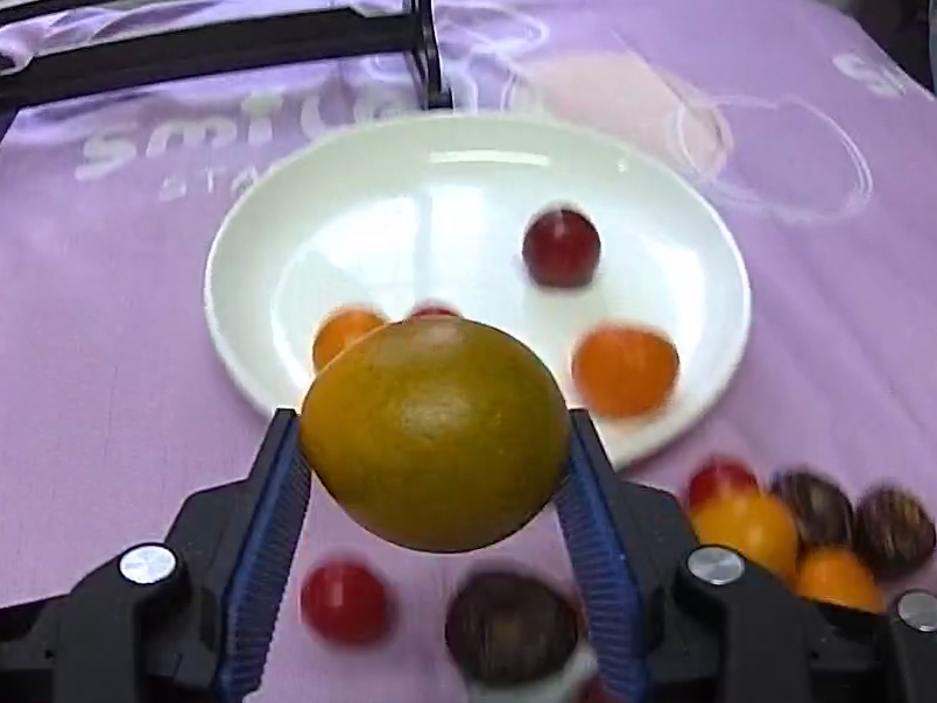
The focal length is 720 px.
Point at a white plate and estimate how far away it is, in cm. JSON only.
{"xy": [396, 215], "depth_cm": 39.5}
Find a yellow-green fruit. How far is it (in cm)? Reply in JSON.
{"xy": [436, 424], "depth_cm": 9.6}
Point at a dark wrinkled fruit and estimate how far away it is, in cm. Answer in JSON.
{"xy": [895, 535], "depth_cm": 22.3}
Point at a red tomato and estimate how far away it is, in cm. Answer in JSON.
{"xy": [345, 604], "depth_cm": 21.5}
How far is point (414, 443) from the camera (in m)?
0.096
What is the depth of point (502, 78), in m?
0.520
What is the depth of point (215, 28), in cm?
48.4
